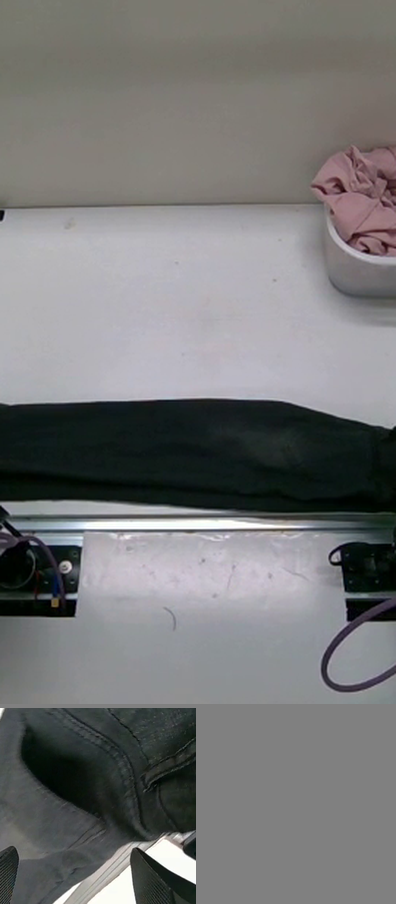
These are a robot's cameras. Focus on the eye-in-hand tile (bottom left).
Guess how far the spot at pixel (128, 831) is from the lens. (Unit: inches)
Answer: 9.2 in
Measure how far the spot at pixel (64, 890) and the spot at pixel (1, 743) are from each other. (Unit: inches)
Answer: 9.7 in
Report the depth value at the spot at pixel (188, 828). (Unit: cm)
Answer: 20.5 cm
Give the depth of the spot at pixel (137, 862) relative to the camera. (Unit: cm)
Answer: 13.1 cm
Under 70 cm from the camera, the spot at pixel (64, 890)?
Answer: yes
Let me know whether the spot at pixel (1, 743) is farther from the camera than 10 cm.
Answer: yes
